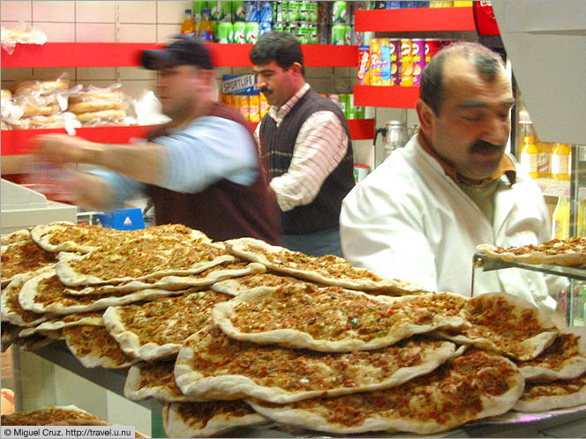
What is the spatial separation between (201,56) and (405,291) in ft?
4.15

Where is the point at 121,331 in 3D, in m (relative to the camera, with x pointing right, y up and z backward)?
(-0.33, -0.21, -1.46)

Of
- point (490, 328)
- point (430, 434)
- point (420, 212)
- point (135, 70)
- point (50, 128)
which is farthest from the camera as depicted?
point (135, 70)

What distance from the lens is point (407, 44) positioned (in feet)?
15.2

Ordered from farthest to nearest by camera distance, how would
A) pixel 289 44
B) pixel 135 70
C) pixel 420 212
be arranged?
pixel 135 70
pixel 289 44
pixel 420 212

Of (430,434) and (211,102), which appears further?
(211,102)

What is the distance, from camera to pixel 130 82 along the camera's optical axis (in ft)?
16.9

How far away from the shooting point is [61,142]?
2032 millimetres

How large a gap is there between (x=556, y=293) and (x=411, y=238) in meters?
0.54

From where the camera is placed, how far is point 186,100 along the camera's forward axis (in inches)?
98.7

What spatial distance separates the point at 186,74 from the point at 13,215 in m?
0.85

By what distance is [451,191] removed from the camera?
234 cm

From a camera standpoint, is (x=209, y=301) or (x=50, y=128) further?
(x=50, y=128)

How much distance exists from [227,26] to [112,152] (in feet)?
10.1

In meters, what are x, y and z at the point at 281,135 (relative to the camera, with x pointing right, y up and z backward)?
(-0.05, 0.39, -3.54)

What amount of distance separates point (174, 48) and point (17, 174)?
93.2 inches

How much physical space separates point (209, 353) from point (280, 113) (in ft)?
7.95

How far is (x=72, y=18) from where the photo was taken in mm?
4958

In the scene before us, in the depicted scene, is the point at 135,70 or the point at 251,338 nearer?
the point at 251,338

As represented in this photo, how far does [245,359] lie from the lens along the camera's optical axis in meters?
1.25

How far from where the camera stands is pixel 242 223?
2473 millimetres

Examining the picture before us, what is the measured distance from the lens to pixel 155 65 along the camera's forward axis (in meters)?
2.48

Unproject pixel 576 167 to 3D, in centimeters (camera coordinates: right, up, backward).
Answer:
(118, 22, -318)
